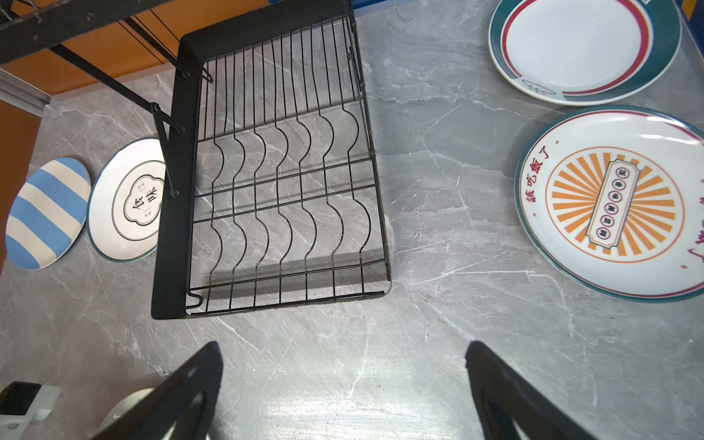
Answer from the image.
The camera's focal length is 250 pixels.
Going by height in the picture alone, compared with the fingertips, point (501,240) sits higher.
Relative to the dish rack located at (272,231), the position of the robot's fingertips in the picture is lower.
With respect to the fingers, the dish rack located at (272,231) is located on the left.
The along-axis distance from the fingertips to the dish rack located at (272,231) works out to 25.2 cm.
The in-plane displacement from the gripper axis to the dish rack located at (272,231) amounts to 10.9 cm left and 9.5 cm down.
